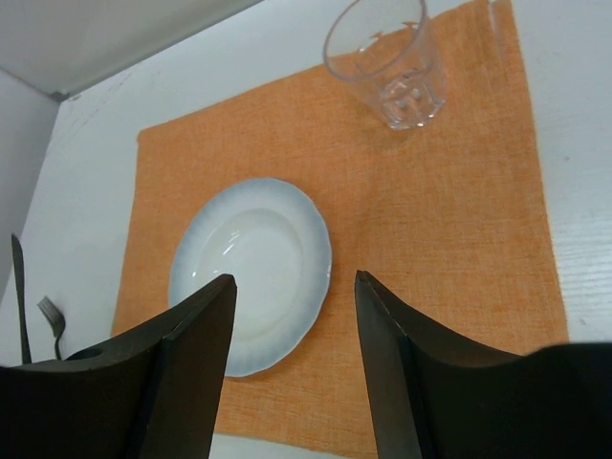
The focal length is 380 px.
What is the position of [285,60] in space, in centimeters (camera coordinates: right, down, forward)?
(-2.7, -20.7, 45.5)

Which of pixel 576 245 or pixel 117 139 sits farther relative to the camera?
pixel 117 139

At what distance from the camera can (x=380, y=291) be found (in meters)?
0.119

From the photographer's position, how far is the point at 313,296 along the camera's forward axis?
0.999 feet

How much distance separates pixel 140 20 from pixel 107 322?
470 millimetres

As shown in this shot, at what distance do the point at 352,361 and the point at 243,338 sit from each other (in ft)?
0.344

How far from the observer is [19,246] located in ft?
2.137

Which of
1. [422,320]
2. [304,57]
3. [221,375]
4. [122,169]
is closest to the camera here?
[422,320]

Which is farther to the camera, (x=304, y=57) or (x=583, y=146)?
(x=304, y=57)

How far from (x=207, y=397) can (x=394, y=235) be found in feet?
0.760

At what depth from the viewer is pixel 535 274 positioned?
9.97 inches

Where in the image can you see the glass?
[387, 61]

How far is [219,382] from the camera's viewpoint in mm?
121

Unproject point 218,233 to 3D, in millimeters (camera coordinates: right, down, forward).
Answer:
(-91, 1, 386)

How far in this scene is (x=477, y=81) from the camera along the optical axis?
30.8 cm

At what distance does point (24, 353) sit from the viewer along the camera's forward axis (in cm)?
54.6

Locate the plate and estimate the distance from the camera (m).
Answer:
[250, 273], 0.370 m

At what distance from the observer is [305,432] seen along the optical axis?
0.297m

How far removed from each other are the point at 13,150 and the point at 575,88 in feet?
2.965
